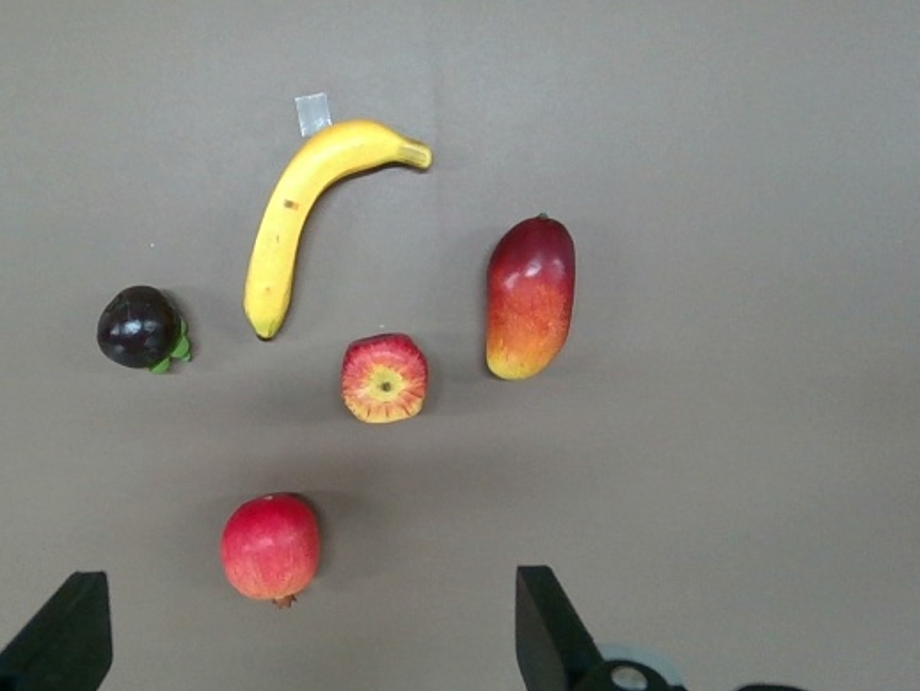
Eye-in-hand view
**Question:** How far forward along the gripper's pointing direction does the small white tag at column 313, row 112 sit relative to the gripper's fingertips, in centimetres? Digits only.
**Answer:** 38.0

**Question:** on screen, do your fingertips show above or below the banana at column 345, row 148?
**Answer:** below

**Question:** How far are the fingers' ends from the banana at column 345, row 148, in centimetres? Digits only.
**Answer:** 38.2

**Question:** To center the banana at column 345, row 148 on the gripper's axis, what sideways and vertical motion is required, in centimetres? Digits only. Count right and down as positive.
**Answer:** -0.1, -15.9

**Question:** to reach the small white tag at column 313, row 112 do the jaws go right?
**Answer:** no

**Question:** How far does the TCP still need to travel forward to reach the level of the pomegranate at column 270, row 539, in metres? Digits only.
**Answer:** 0.339

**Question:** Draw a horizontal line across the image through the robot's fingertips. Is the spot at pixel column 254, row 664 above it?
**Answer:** no

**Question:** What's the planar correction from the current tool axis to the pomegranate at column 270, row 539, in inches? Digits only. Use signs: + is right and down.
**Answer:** -2.3, 5.1

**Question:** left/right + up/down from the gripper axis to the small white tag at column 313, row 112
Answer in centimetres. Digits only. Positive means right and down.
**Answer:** -2.7, -19.1

